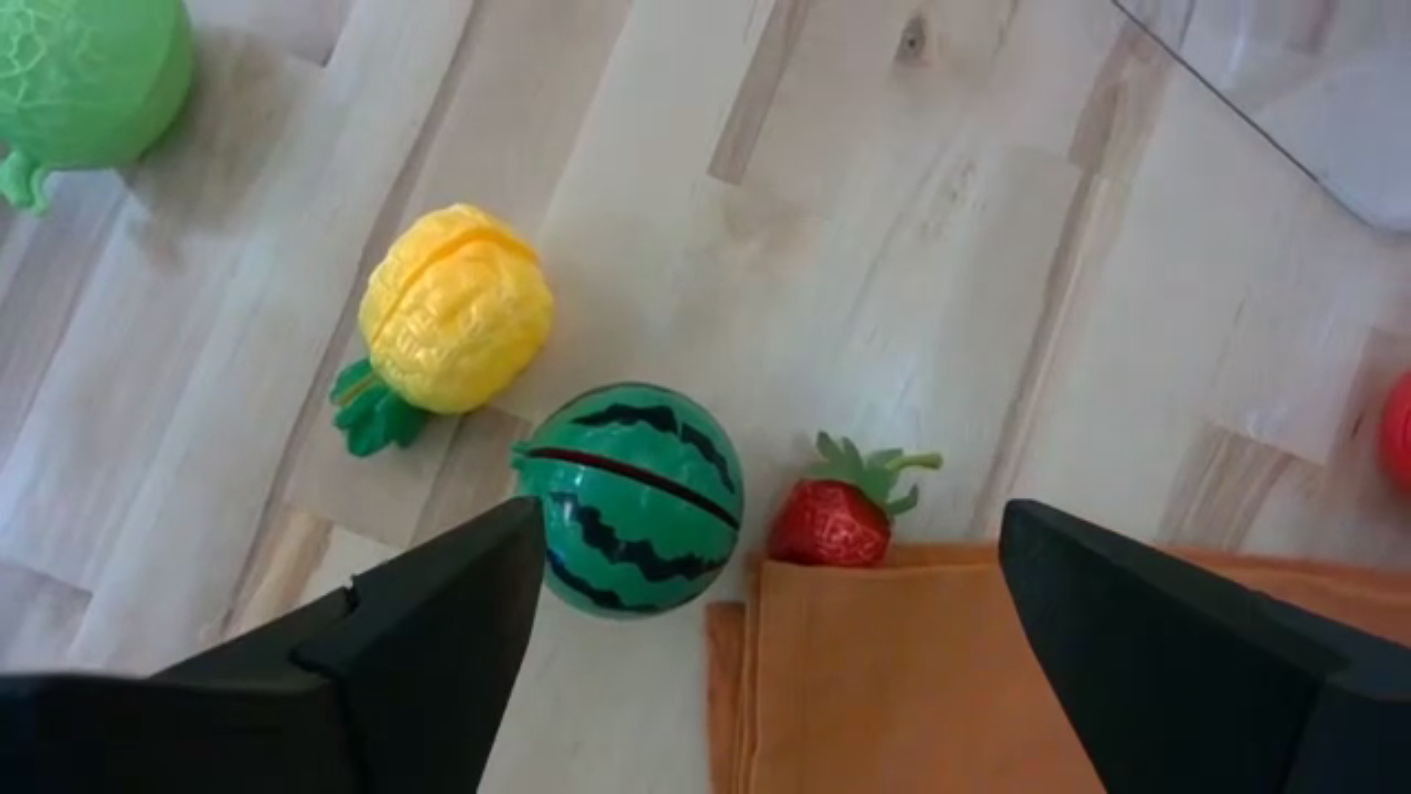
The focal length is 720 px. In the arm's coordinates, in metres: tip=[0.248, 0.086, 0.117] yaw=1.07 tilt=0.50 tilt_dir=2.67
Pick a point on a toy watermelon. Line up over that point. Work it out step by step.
Toy watermelon: at (629, 464)
Where the gripper would land: (751, 519)
Error right in the image ≈ -0.031 m
Error up in the image ≈ 0.015 m
Image right, in the arm's axes = (cos(yaw), sin(yaw)) = (cos(1.07), sin(1.07)) = (0.480, 0.877)
Image up, in the arm's axes = (-sin(yaw), cos(yaw)) = (-0.877, 0.480)
Move = error right × image right + error up × image up = -0.031 × (0.480, 0.877) + 0.015 × (-0.877, 0.480) = (-0.028, -0.020) m
New position = tip + move = (0.248, 0.086) + (-0.028, -0.020) = (0.220, 0.066) m
Distance to move = √((-0.028)² + (-0.020)²) = 0.034 m
Already lined up (within 0.02 m)? 0.034 ≥ 0.02, so no
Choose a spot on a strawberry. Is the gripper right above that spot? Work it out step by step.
Strawberry: at (830, 530)
Where the gripper would land: (751, 519)
Error right in the image ≈ 0.021 m
Error up in the image ≈ -0.002 m
Image right, in the arm's axes = (cos(yaw), sin(yaw)) = (cos(1.07), sin(1.07)) = (0.480, 0.877)
Image up, in the arm's axes = (-sin(yaw), cos(yaw)) = (-0.877, 0.480)
Move = error right × image right + error up × image up = 0.021 × (0.480, 0.877) + (-0.002) × (-0.877, 0.480) = (0.012, 0.017) m
New position = tip + move = (0.248, 0.086) + (0.012, 0.017) = (0.260, 0.103) m
Distance to move = √(0.012² + 0.017²) = 0.021 m
Lined up (within 0.02 m)? 0.021 ≥ 0.02, so no
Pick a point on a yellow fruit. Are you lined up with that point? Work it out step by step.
Yellow fruit: at (457, 301)
Where the gripper would land: (751, 519)
Error right in the image ≈ -0.078 m
Error up in the image ≈ 0.058 m
Image right, in the arm's axes = (cos(yaw), sin(yaw)) = (cos(1.07), sin(1.07)) = (0.480, 0.877)
Image up, in the arm's axes = (-sin(yaw), cos(yaw)) = (-0.877, 0.480)
Move = error right × image right + error up × image up = -0.078 × (0.480, 0.877) + 0.058 × (-0.877, 0.480) = (-0.088, -0.041) m
New position = tip + move = (0.248, 0.086) + (-0.088, -0.041) = (0.160, 0.045) m
Distance to move = √((-0.088)² + (-0.041)²) = 0.097 m
Lined up (within 0.02 m)? 0.097 ≥ 0.02, so no
